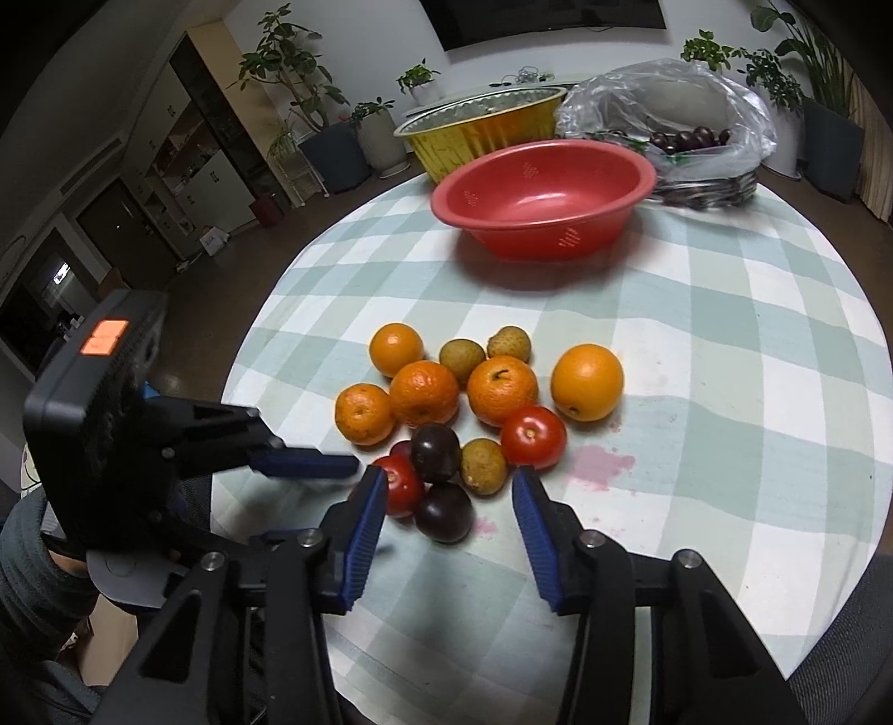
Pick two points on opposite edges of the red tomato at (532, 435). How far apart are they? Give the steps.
Physical size ≈ 3.0 cm
Opposite edges: (501, 431), (566, 441)
Size in pixels = √((566 − 501)² + (441 − 431)²) = 66 px
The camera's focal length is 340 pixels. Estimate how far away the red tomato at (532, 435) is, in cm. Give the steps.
Depth = focal length × physical size ÷ size in pixels = 340 × 3.0 ÷ 66 = 15.5 cm
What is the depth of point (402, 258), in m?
0.330
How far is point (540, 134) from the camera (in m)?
0.305
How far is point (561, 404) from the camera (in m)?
0.159
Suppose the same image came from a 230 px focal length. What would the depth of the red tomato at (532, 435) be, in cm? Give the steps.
Depth = focal length × physical size ÷ size in pixels = 230 × 3.0 ÷ 66 = 10.5 cm
